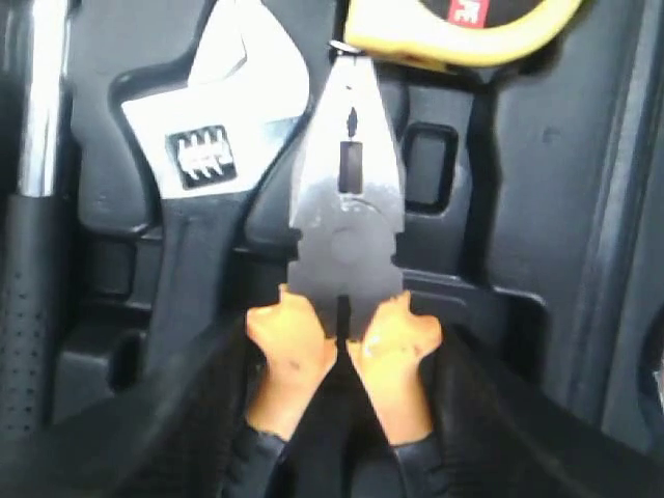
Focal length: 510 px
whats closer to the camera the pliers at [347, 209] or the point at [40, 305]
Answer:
the pliers at [347, 209]
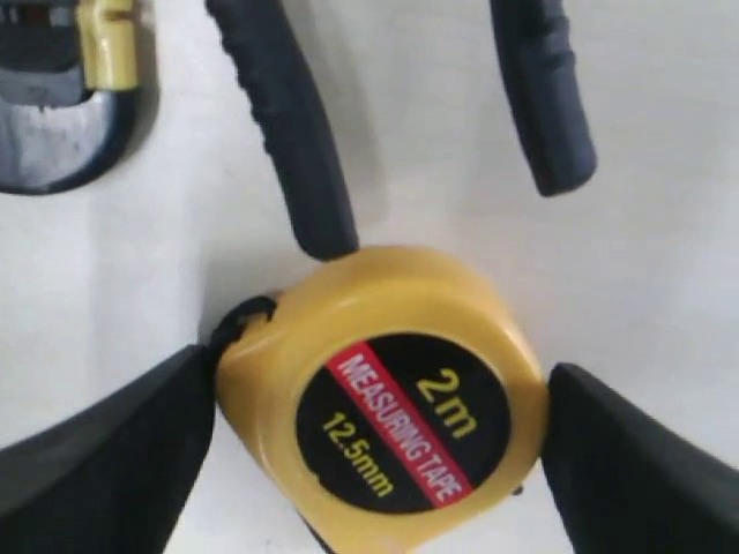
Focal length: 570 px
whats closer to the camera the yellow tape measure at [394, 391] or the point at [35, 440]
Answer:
the point at [35, 440]
